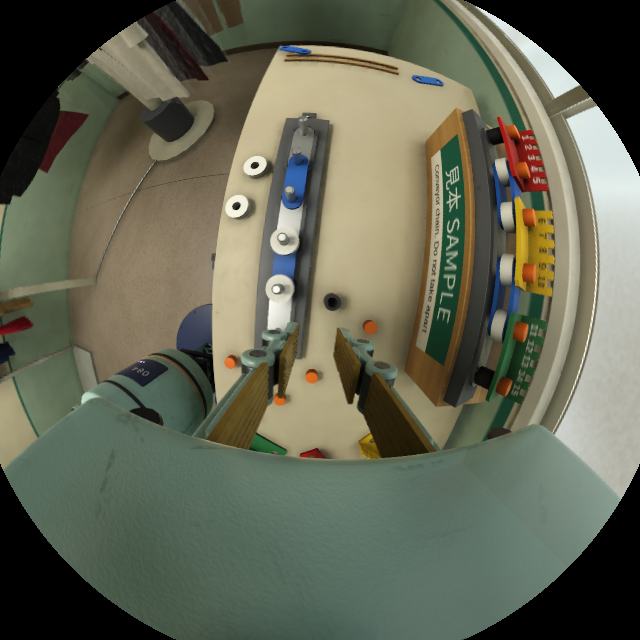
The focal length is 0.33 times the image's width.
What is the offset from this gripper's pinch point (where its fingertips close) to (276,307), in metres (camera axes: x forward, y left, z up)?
(0.079, 0.055, 0.043)

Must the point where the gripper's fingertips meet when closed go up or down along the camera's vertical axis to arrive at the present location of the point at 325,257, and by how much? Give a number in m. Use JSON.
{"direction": "up", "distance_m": 0.112}

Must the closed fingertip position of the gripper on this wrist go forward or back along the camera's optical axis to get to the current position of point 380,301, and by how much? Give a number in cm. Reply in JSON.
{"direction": "forward", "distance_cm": 9.7}

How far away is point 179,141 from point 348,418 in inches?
71.92

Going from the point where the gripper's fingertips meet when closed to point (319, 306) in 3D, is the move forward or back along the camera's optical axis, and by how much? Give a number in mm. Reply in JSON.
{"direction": "forward", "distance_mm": 97}

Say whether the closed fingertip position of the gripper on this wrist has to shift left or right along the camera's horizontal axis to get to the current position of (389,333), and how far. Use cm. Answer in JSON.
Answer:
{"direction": "right", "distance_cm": 10.7}

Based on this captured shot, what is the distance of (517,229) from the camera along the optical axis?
126mm

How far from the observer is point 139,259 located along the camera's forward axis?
3.474 feet

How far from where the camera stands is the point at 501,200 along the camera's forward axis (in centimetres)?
14.1

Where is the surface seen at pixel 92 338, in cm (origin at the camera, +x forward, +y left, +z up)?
(116.3, 216.6, -17.6)

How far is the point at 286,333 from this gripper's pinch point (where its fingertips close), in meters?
0.038

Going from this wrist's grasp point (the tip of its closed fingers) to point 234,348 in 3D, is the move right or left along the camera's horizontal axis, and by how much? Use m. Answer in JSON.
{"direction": "left", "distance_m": 0.129}

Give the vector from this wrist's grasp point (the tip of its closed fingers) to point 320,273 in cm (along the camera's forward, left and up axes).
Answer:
(8.8, -0.4, 9.0)

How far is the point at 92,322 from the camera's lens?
113.4cm

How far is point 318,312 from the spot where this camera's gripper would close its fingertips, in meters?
0.105

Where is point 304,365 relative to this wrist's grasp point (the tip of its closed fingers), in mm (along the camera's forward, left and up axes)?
(114, 21, -42)

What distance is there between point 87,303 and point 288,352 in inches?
92.60

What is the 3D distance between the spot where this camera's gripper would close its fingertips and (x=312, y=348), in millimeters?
111

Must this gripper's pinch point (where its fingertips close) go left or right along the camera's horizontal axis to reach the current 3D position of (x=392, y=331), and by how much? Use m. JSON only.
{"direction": "right", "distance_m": 0.112}

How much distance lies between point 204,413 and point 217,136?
1587 millimetres
